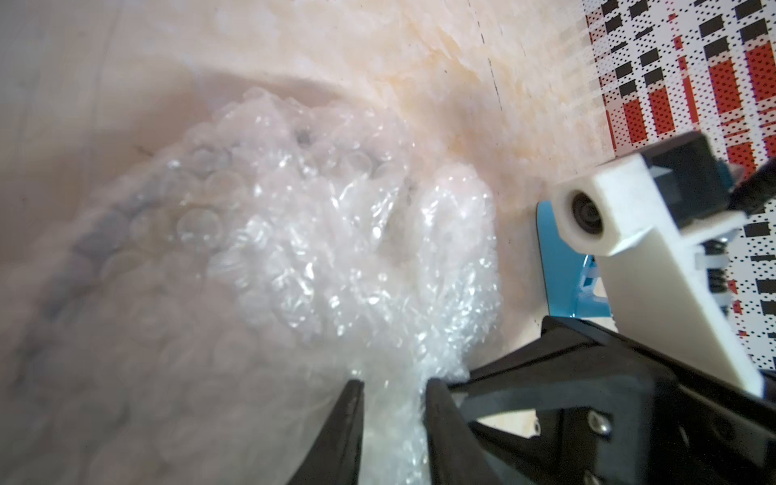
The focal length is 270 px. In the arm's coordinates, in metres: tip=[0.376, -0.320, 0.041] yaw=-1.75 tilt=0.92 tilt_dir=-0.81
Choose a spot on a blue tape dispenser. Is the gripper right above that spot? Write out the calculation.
Blue tape dispenser: at (561, 273)
Spot straight below the gripper: (389, 393)
Offset right in the image ≈ 0.197 m
Offset up in the image ≈ 0.054 m
Image right, in the arm's axes = (cos(yaw), sin(yaw)) = (cos(-1.75), sin(-1.75)) = (-0.178, -0.984)
Image up, in the arm's axes = (-sin(yaw), cos(yaw)) = (0.984, -0.178)
Move = offset right × image right + offset up × image up = 0.197 × (-0.178, -0.984) + 0.054 × (0.984, -0.178) = (0.018, -0.203) m
Goal = tip + move = (0.376, -0.320) + (0.018, -0.203) = (0.394, -0.523) m
Distance to move = √(0.018² + (-0.203)²) = 0.204 m
Lined up (within 0.02 m)? 0.204 ≥ 0.02, so no
